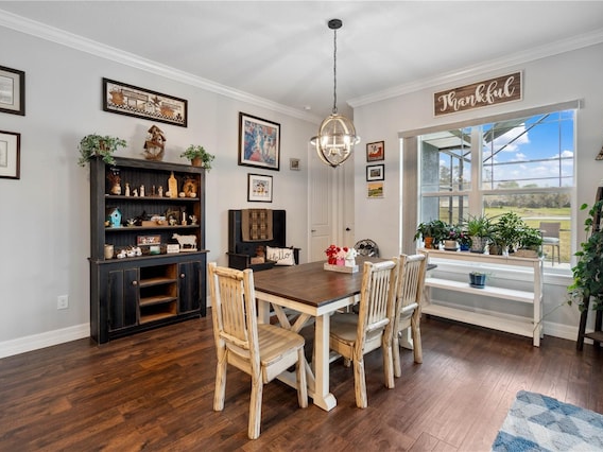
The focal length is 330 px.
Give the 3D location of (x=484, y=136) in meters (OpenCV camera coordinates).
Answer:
(2.13, -1.05, 3.92)

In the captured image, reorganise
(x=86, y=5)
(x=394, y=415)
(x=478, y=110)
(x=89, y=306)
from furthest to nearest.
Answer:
(x=478, y=110) > (x=89, y=306) > (x=86, y=5) > (x=394, y=415)

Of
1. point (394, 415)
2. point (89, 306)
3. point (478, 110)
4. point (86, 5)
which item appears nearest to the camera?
point (394, 415)

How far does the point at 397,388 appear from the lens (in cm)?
234

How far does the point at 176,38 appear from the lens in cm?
308

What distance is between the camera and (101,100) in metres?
3.25

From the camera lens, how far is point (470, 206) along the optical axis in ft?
13.1

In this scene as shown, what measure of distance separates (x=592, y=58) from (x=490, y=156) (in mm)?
1164

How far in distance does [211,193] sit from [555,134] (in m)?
3.91

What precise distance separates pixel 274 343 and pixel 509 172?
330cm

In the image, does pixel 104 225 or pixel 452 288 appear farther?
pixel 452 288

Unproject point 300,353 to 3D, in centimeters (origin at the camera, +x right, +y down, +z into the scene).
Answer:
(-1, 82, 209)

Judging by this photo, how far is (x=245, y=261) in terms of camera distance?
413cm

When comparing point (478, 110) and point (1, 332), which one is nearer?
point (1, 332)

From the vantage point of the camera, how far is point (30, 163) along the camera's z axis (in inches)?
110

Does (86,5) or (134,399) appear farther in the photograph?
(86,5)

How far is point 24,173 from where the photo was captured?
2.77 meters

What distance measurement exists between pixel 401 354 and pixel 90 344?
2860 millimetres

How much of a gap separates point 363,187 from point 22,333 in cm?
422

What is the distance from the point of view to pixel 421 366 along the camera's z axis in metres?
2.69

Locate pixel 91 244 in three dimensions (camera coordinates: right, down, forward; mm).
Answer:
(-2038, 181, 3079)

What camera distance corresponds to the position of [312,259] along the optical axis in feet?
18.7

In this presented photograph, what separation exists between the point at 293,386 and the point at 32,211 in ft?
8.94
